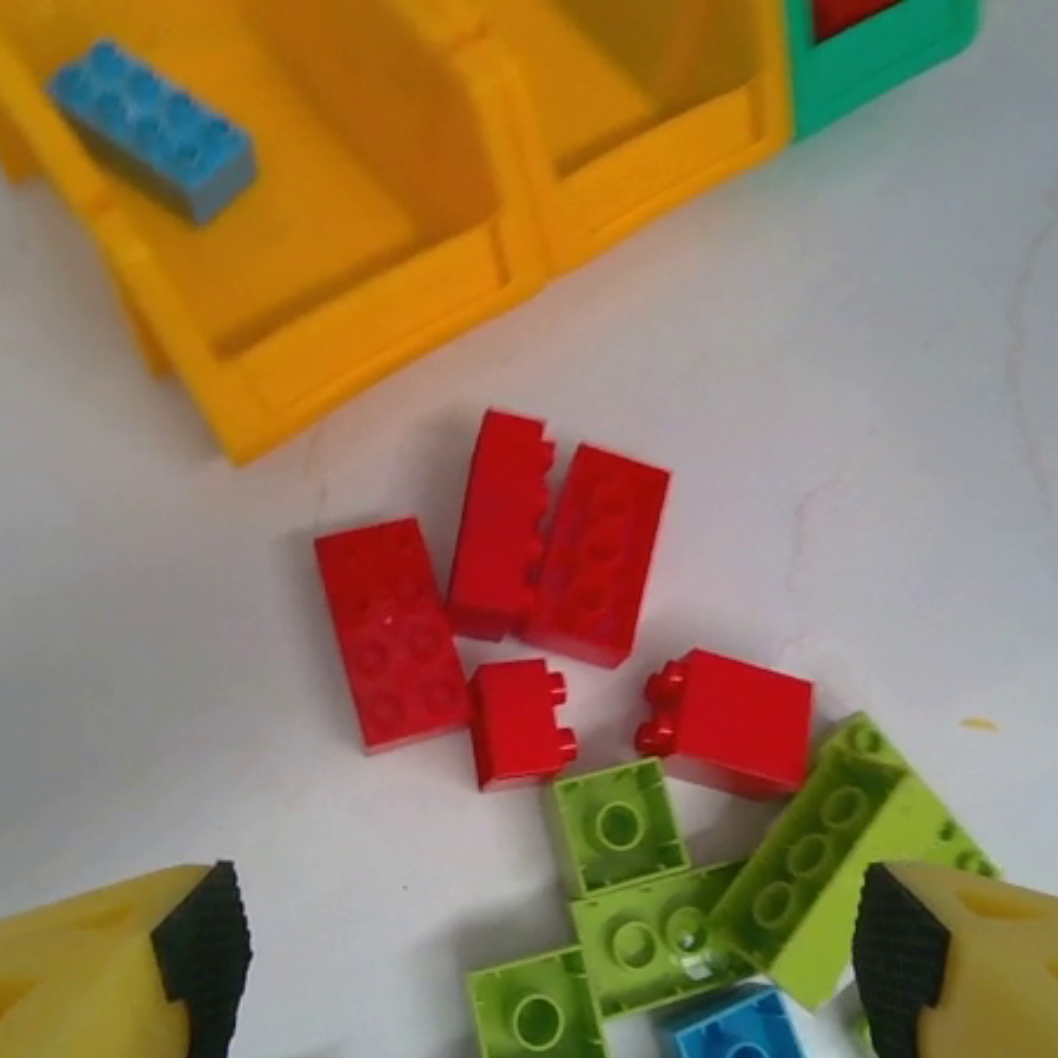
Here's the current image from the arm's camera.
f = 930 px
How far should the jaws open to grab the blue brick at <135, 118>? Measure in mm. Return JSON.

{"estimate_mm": 34}

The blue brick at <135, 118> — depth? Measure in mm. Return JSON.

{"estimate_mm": 307}

